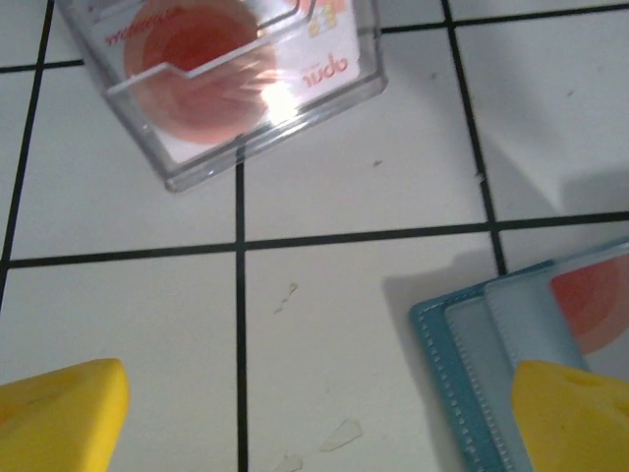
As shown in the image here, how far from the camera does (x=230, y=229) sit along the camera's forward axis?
15.8 cm

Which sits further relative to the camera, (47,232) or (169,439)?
(47,232)

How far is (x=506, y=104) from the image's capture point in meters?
0.17

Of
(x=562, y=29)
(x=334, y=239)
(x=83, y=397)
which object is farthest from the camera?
(x=562, y=29)

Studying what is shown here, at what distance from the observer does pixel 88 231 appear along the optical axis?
0.530 feet

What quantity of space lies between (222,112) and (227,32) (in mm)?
28

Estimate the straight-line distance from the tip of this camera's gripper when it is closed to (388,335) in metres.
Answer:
0.06

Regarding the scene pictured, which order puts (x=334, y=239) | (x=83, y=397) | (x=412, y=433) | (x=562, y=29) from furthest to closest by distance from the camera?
1. (x=562, y=29)
2. (x=334, y=239)
3. (x=412, y=433)
4. (x=83, y=397)

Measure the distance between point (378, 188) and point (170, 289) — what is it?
0.09 meters

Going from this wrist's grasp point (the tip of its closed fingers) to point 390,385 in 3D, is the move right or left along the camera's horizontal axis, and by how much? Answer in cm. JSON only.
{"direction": "right", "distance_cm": 2.6}

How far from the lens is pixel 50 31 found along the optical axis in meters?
0.20

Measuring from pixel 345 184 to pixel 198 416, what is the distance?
104 millimetres

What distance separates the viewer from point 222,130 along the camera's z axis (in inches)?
6.09

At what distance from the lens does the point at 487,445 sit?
12.7cm

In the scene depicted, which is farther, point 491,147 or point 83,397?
point 491,147

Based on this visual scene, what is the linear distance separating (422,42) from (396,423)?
162 millimetres

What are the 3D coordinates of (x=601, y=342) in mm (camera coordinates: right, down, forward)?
(98, 35, 130)

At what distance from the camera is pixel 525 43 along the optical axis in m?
0.17

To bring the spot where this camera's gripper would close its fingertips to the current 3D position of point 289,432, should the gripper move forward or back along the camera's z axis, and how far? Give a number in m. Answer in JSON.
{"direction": "forward", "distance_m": 0.041}

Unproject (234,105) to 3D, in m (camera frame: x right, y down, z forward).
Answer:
(-0.030, -0.051, 0.150)

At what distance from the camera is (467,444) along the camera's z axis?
0.412ft

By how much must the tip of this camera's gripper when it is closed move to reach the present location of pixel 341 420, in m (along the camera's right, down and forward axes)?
(0.009, 0.029, 0.041)

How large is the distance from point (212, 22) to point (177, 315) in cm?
10.6

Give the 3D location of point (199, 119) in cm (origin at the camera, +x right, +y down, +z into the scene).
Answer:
(-4.3, -4.5, 14.7)

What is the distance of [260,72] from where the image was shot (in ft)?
0.48

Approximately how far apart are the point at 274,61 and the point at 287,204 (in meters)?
0.06

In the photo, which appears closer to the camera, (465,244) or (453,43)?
(465,244)
